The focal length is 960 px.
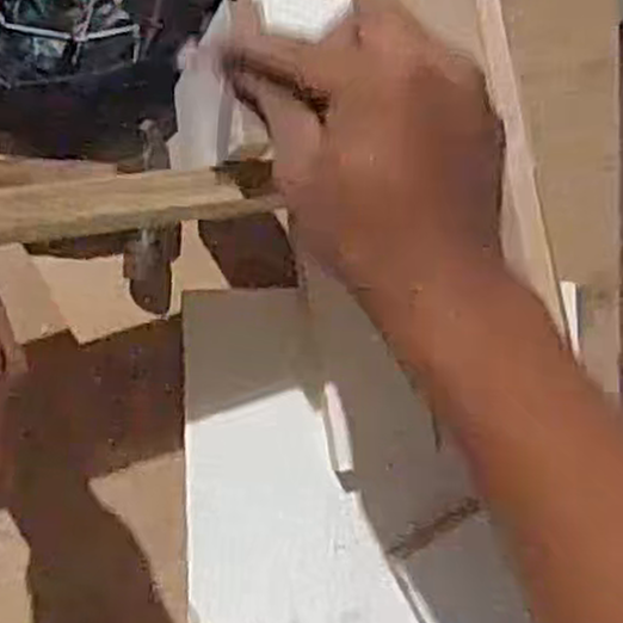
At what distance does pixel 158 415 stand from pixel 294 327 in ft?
0.317

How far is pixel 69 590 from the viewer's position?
0.578m

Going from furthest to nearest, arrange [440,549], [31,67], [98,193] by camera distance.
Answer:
[440,549], [31,67], [98,193]

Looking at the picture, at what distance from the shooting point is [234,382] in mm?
574

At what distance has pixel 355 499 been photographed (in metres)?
0.586

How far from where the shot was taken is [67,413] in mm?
566

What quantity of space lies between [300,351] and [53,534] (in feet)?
0.596

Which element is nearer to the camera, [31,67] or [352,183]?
[352,183]

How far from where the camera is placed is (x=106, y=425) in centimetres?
57.3

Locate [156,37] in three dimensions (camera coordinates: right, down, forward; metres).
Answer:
(-0.091, -0.162, 0.550)

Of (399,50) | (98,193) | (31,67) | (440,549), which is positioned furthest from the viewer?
(440,549)

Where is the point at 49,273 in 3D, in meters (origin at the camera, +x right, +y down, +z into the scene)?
(-0.152, -0.021, 0.545)

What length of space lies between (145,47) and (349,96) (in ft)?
0.807

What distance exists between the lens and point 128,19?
1.782ft

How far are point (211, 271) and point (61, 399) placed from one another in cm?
11.6

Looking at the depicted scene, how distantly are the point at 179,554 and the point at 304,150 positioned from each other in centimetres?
30.5

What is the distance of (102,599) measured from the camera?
582mm

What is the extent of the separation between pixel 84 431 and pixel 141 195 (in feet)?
0.646

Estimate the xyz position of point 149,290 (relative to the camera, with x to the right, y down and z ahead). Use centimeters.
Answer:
(-9.6, -1.2, 56.6)

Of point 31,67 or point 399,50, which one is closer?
point 399,50

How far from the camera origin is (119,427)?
1.884 feet

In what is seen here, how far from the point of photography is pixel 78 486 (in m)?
0.575

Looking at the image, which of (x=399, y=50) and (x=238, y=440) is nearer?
(x=399, y=50)
